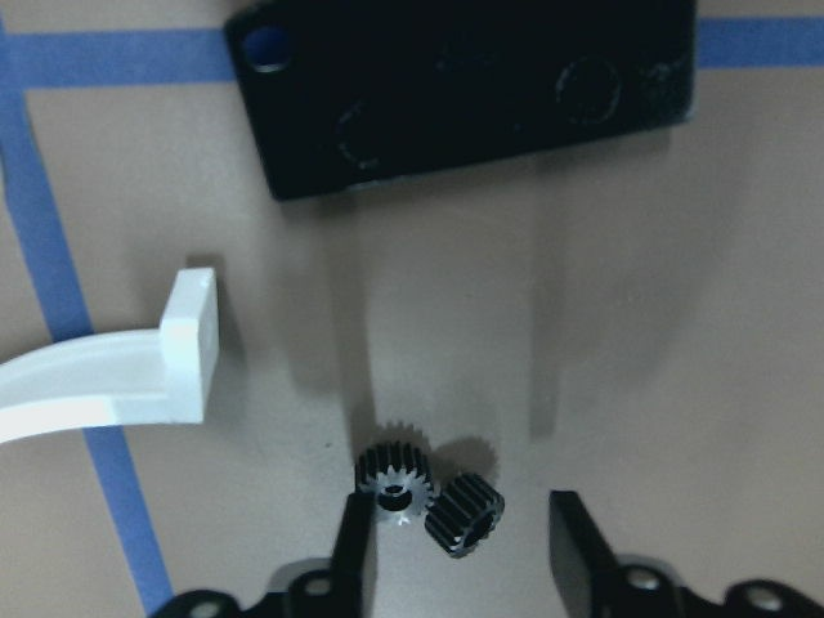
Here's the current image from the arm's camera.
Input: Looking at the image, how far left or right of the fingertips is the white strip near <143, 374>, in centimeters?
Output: Left: 7.2 cm.
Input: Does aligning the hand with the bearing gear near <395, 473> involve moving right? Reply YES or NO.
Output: NO.
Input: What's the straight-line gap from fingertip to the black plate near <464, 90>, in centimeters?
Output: 11.0 cm.
